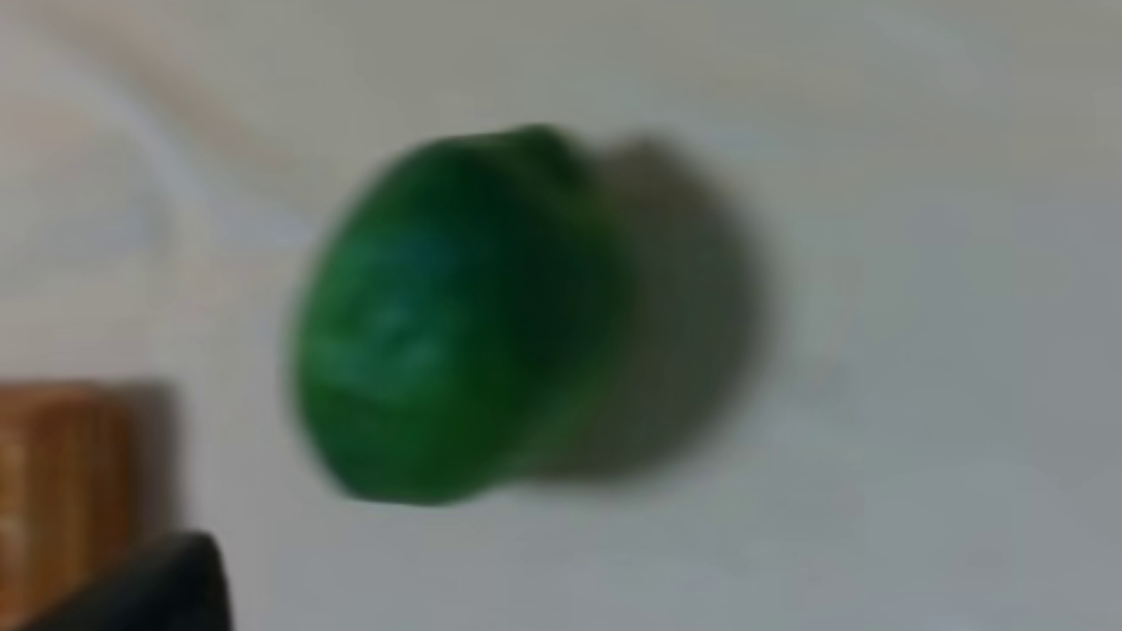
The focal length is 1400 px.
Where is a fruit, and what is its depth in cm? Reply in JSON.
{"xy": [468, 307], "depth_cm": 26.8}
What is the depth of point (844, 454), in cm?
31.5
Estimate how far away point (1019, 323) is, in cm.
30.3
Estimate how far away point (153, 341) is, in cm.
37.5
